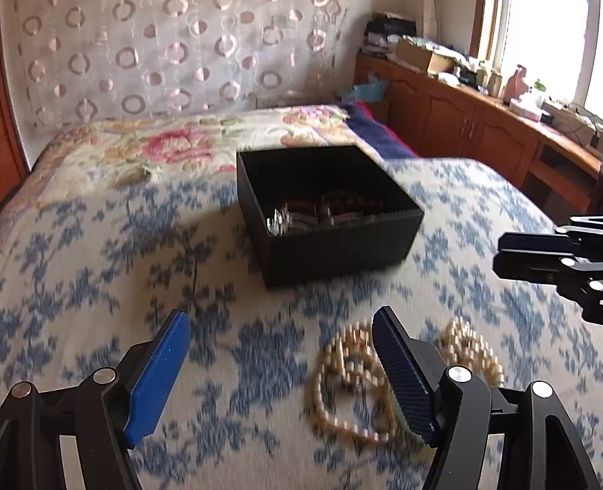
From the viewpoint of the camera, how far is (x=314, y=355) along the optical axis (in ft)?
0.649

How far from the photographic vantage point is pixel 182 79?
170.8cm

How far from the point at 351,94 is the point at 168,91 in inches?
46.45

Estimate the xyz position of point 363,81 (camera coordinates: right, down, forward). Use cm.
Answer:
(46.9, -118.2, 202.4)

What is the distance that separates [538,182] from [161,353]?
1.622 meters

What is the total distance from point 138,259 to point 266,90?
204.1 cm

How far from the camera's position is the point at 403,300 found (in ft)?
0.781

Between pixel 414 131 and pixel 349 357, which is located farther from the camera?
pixel 414 131

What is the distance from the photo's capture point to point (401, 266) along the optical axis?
26.8 cm

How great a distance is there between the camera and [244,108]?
201.0 cm

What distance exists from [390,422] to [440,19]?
2402mm

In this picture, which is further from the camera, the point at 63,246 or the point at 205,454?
the point at 63,246

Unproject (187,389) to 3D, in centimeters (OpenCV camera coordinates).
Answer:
(-6.8, 8.9, 16.8)

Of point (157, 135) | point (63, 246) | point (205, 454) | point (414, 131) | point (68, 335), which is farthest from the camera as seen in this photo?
point (414, 131)

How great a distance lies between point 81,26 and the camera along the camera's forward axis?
1.181 m

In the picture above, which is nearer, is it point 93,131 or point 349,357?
point 349,357

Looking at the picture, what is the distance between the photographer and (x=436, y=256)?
0.924 ft

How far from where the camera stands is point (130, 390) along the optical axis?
6.5cm

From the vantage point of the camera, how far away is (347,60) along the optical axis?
1997 mm

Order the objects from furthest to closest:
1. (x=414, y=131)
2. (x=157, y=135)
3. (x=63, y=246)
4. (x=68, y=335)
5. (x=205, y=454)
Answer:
1. (x=414, y=131)
2. (x=157, y=135)
3. (x=63, y=246)
4. (x=68, y=335)
5. (x=205, y=454)

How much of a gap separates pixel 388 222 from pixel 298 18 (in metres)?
2.076

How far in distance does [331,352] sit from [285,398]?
0.044 m

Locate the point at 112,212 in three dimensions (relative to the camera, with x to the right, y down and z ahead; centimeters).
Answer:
(-19.9, -3.3, 28.7)
